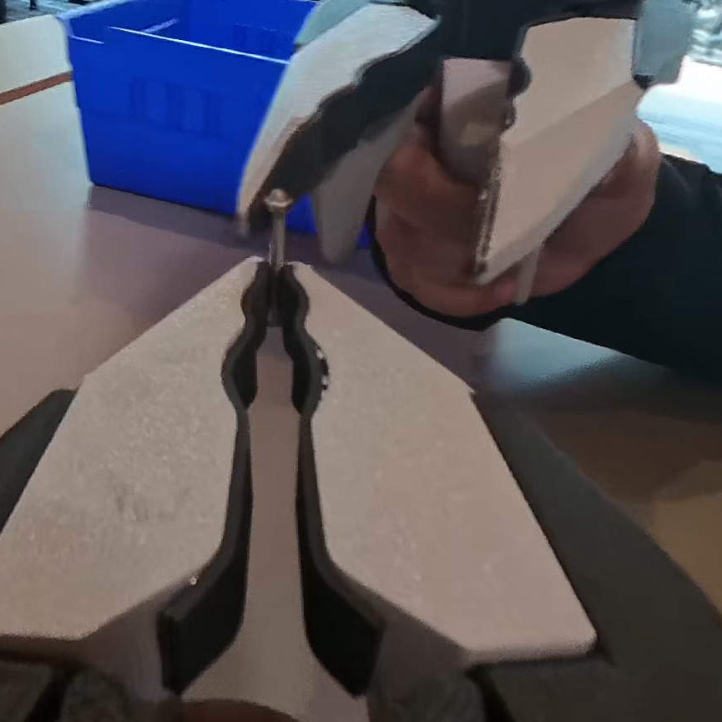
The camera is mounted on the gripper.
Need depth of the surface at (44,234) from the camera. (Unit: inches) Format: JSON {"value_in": 14.1}
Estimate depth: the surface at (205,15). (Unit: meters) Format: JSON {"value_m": 0.526}
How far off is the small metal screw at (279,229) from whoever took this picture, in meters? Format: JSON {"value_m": 0.138}
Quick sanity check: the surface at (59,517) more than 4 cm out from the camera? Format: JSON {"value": true}
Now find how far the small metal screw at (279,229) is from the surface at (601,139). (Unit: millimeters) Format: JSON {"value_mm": 67}
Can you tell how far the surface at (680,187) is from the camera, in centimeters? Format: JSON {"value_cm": 32.1}
